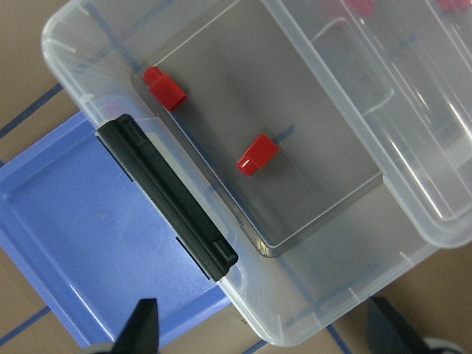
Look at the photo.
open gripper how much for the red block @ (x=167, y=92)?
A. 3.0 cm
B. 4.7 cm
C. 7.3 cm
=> A. 3.0 cm
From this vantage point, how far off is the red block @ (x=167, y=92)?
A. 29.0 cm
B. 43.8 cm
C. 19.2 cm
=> B. 43.8 cm
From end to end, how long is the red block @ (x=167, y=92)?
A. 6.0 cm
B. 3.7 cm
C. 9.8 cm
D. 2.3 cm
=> A. 6.0 cm
